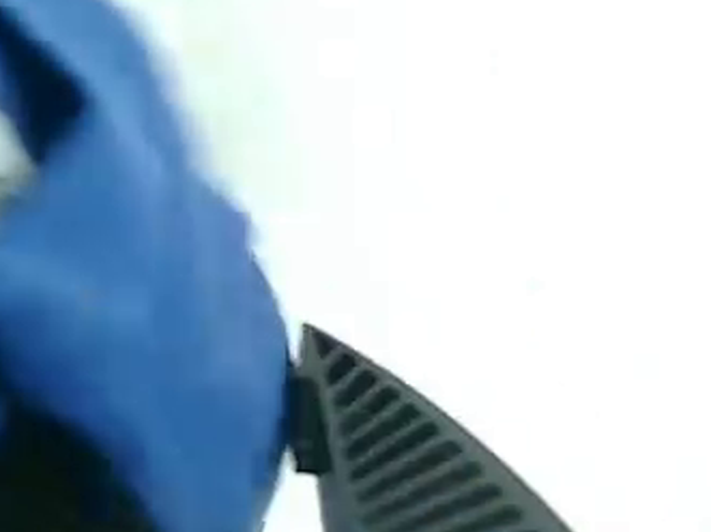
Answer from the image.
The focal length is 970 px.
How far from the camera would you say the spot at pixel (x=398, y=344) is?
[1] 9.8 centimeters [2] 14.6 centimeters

2

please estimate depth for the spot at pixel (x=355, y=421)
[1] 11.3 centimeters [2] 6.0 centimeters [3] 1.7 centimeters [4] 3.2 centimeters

1

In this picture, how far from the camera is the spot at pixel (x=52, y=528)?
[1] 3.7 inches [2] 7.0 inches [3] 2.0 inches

1

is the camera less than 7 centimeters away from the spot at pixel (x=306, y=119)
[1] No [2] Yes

1

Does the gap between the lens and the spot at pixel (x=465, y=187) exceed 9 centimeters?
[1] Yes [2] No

1

